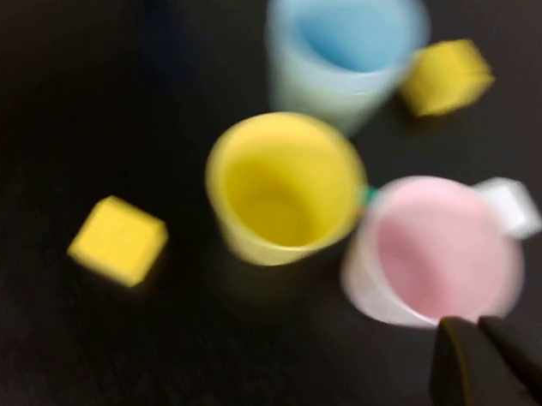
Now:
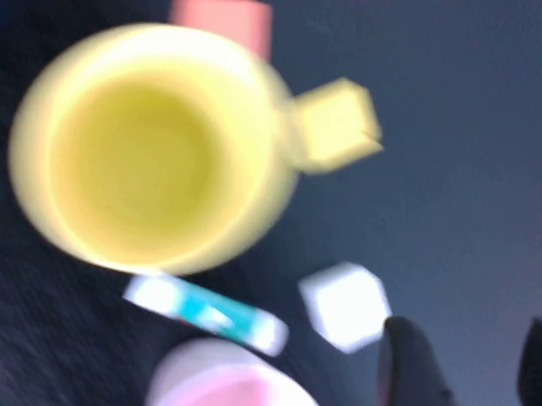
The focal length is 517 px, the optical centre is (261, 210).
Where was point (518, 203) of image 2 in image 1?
out of view
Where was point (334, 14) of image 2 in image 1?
[462, 23]
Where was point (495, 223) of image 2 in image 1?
out of view
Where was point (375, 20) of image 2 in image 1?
[493, 28]
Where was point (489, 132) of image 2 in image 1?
out of view
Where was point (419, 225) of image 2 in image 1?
out of view
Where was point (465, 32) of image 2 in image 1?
out of view
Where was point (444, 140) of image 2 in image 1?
out of view
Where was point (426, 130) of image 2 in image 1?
out of view
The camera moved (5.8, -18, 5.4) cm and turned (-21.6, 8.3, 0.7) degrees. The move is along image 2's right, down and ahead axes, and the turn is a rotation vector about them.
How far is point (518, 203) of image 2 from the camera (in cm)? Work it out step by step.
Same point in image 1: out of view, so can't triangulate
Depth ≈ 32.7 cm
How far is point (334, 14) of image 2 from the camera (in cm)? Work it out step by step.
Same point in image 1: (462, 23)
Lens distortion: small
Corrected for the turn = (462, 23) rotated by (21.6, -8.3, -0.7) degrees = (413, -231)
Parallax in y = -231 - 14 = -245 px
Pixels from centre = -231 - 210 = -441 px
Depth = (focal length * move down - pixels from centre * move ahead) / parallax = (517 * (-18) - (-441) * 5.4) / (-245) = (-9306 - (-2381.4)) / (-245) = -6924.6 / (-245) = 28.3 cm
